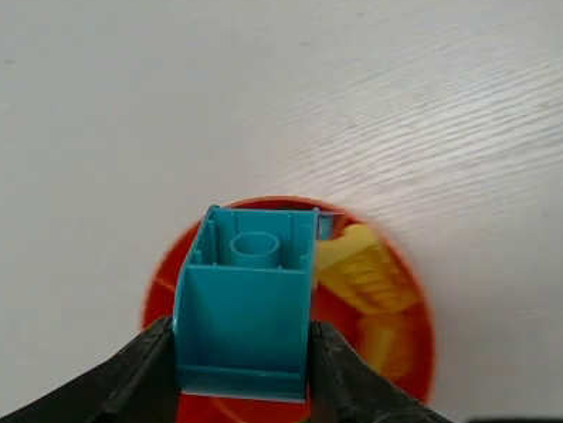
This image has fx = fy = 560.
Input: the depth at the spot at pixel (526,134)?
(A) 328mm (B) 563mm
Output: (A) 328mm
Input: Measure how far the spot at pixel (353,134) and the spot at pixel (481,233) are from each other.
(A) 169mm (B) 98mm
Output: (B) 98mm
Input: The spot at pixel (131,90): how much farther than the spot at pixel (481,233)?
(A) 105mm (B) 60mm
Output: (B) 60mm
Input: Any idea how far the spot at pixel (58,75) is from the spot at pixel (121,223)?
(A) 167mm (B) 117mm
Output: (B) 117mm
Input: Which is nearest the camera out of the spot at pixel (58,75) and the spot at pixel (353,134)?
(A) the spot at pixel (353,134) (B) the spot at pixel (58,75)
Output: (A) the spot at pixel (353,134)
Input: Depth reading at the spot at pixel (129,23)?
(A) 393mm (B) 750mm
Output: (A) 393mm
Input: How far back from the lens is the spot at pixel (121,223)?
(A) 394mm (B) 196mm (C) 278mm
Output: (A) 394mm
